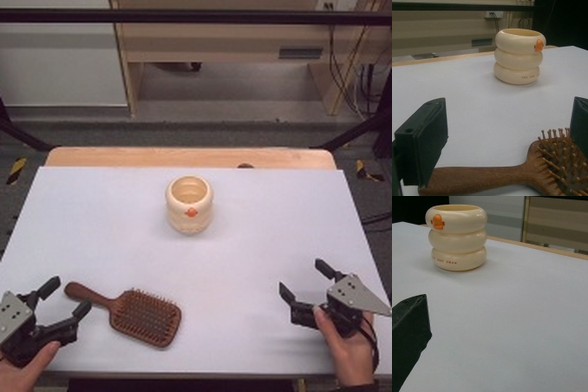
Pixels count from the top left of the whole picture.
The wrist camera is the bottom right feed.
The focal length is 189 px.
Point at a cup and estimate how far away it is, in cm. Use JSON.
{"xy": [457, 238], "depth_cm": 29.6}
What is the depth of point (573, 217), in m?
1.297
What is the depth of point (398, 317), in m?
0.071
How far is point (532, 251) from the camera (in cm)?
42.9
